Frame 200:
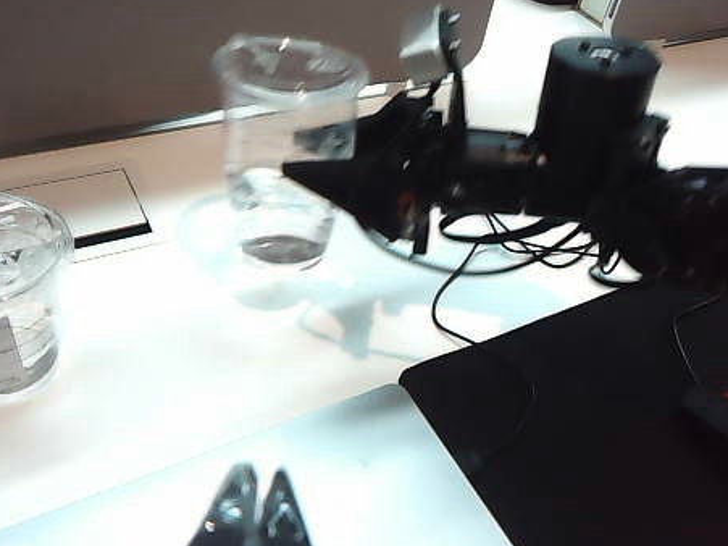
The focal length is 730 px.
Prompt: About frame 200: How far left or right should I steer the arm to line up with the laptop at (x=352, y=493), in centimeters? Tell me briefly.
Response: For the laptop at (x=352, y=493): 1.8 cm right.

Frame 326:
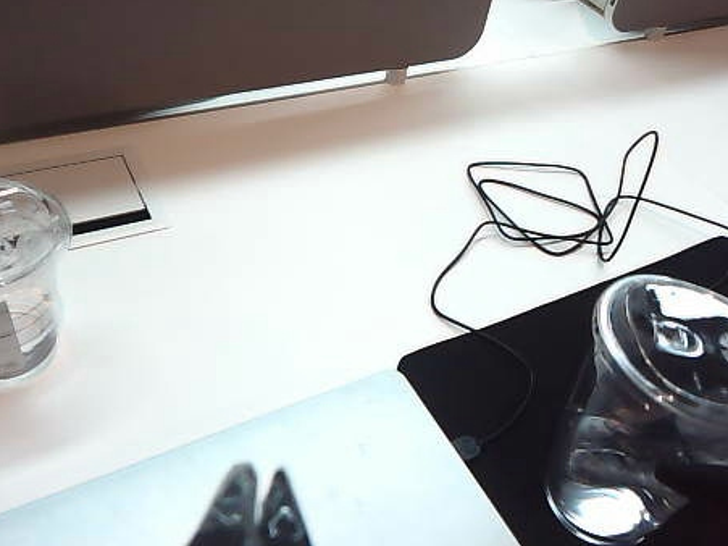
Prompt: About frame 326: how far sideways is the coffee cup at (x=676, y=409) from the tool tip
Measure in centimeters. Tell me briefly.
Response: Estimate: 15.9 cm right.

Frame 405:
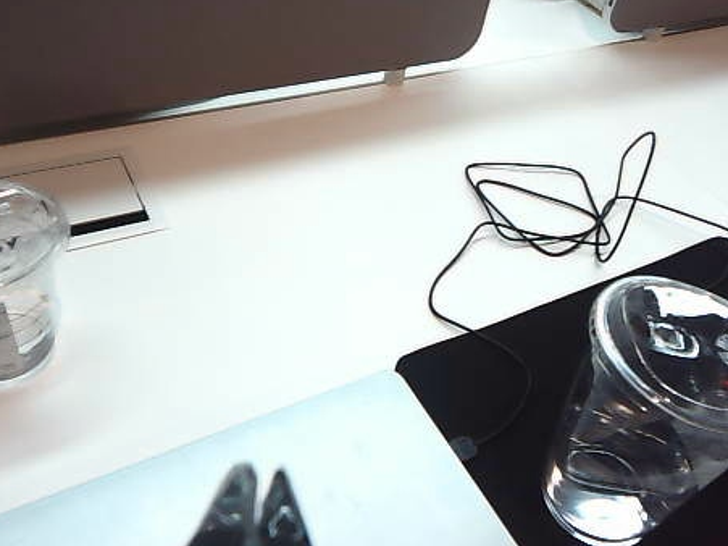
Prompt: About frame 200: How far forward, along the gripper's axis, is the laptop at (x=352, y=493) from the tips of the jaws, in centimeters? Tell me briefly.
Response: 22.4 cm ahead.

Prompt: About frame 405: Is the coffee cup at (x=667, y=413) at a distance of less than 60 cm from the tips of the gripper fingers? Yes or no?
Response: Yes.

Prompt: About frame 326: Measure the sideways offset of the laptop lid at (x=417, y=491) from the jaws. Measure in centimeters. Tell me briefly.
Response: Approximately 5.5 cm right.

